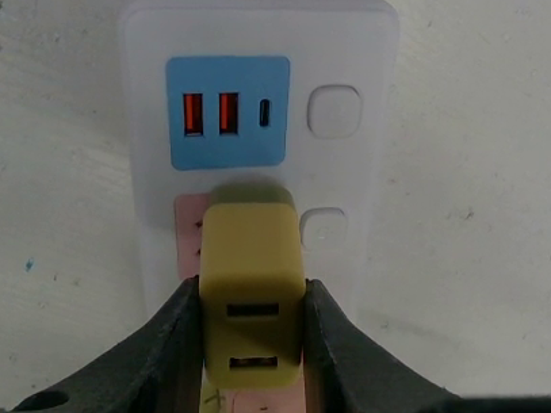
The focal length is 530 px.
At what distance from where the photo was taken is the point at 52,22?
159mm

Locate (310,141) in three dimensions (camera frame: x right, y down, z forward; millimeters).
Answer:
(10, -19, 151)

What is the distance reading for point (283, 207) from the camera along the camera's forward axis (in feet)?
0.491

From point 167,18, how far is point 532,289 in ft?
0.733

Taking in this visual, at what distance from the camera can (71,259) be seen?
0.201m

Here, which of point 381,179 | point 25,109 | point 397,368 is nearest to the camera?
point 397,368

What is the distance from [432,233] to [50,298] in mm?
160

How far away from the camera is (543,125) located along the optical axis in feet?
0.701

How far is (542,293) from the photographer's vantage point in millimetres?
265

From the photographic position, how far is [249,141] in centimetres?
14.8

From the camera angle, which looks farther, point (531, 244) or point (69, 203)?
point (531, 244)

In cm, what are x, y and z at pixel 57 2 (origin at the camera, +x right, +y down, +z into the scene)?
(-6.5, -6.1, 15.6)

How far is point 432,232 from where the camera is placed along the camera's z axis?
0.230m

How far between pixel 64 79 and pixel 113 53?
18mm

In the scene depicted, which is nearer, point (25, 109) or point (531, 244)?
point (25, 109)

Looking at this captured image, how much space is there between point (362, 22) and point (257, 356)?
0.091 meters

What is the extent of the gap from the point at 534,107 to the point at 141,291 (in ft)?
0.573

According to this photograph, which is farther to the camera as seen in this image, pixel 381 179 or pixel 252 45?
pixel 381 179

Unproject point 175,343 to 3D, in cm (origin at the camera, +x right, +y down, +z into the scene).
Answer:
(-1.9, 2.6, 10.1)

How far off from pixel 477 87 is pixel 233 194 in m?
0.108

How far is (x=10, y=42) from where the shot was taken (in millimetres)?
159

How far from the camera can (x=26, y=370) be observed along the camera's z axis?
0.728ft

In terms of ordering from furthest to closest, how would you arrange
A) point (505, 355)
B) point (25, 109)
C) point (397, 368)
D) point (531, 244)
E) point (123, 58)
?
point (505, 355)
point (531, 244)
point (25, 109)
point (123, 58)
point (397, 368)
